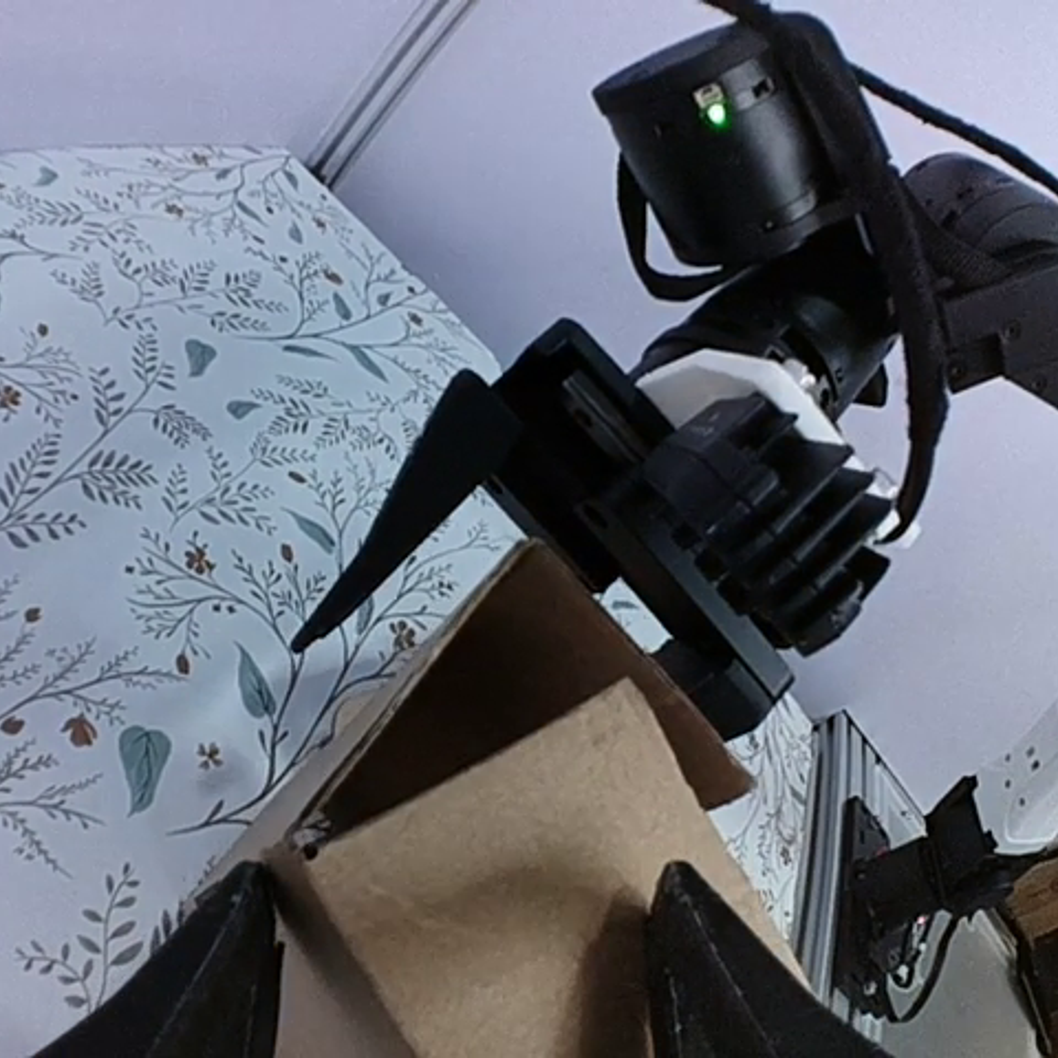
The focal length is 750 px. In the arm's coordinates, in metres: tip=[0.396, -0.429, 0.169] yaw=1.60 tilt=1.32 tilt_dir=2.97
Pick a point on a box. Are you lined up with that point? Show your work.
Box: pixel (470, 849)
Where the gripper would land if lowered straight down: (463, 905)
Gap right in the image ≈ -0.006 m
Gap up in the image ≈ 0.005 m
Image right, in the arm's axes = (cos(yaw), sin(yaw)) = (cos(1.60), sin(1.60)) = (-0.029, 1.000)
Image up, in the arm's axes = (-sin(yaw), cos(yaw)) = (-1.000, -0.029)
Move = gap right · image right + gap up · image up = -0.006 · (-0.029, 1.000) + 0.005 · (-1.000, -0.029) = (-0.005, -0.006) m
New position = tip + move = (0.396, -0.429) + (-0.005, -0.006) = (0.391, -0.435) m
Length of the move = √((-0.005)² + (-0.006)²) = 0.008 m
Lined up (within 0.02 m)? 0.008 < 0.02, so yes
